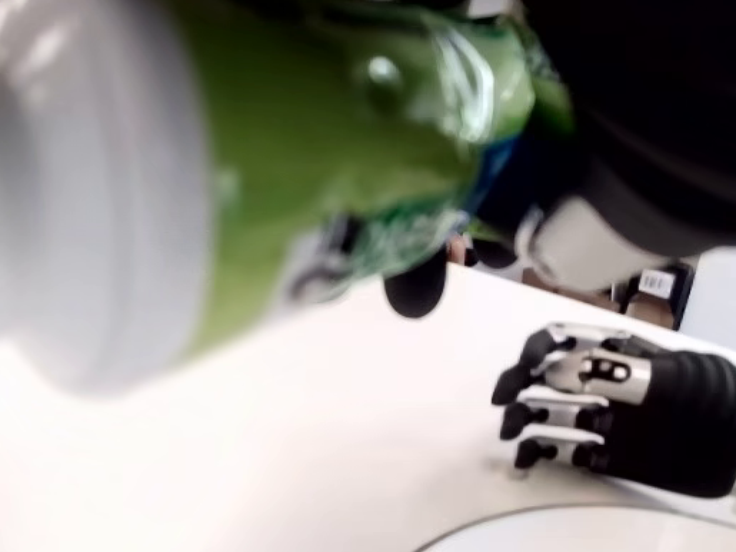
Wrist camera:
The depth of the spot at [652, 388] is 21.2 centimeters.
The spot at [615, 391] is at a depth of 21.8 centimeters.
The distance between the camera and the spot at [732, 376] comes out to 20.4 centimeters.
Of the spot at [716, 262] and the spot at [602, 428], the shallower in depth is the spot at [602, 428].
Looking through the camera, the spot at [579, 495] is about 25.8 centimeters away.
Measured in 3D, the distance from the spot at [716, 262] to the spot at [615, 391] is 462.9 centimeters.
